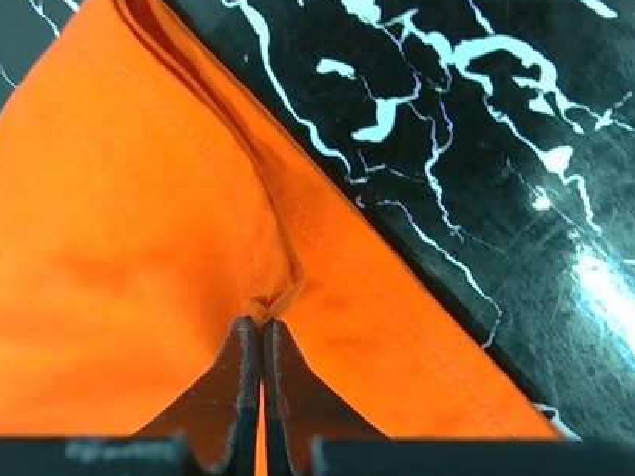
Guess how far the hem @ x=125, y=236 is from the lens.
Its depth is about 0.213 meters.
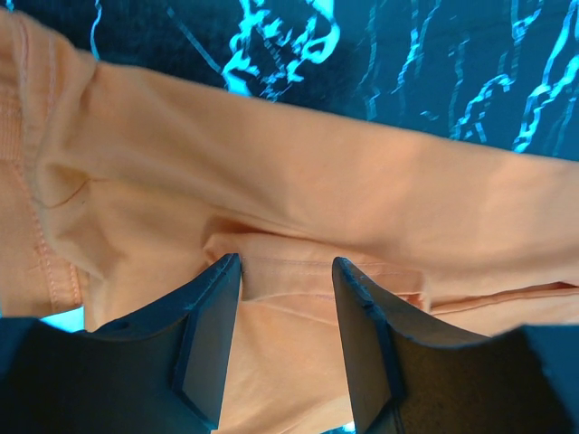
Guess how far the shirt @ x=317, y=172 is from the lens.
Its depth is about 0.190 meters.
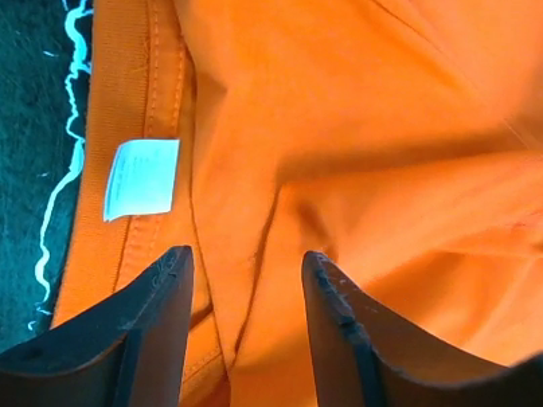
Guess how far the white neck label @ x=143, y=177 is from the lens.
Its depth is about 0.169 meters.
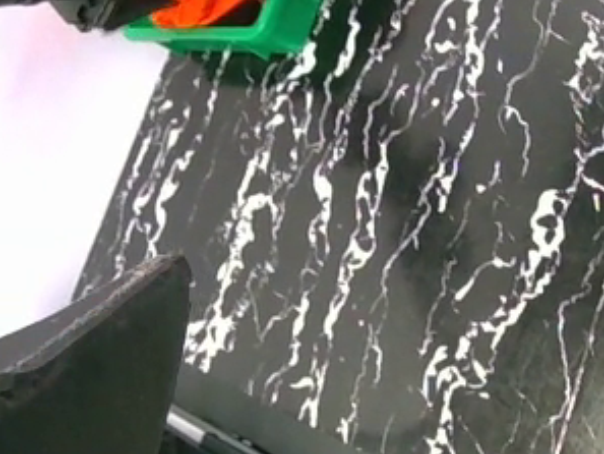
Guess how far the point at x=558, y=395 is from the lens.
Its depth is about 0.464 meters.
